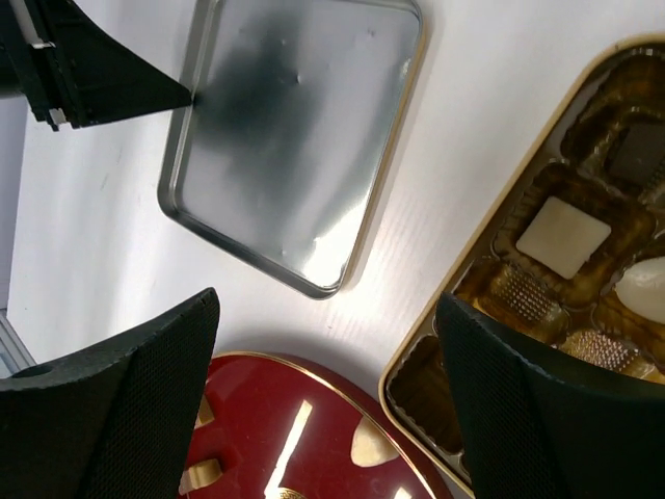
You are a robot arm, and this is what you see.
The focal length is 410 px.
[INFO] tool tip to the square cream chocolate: 0.102 metres.
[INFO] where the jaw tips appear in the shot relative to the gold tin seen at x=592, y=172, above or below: Below.
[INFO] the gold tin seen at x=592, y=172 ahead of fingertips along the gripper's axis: 0.039 metres.
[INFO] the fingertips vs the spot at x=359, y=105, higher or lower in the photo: Lower.
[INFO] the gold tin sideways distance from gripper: Right: 0.101 metres.
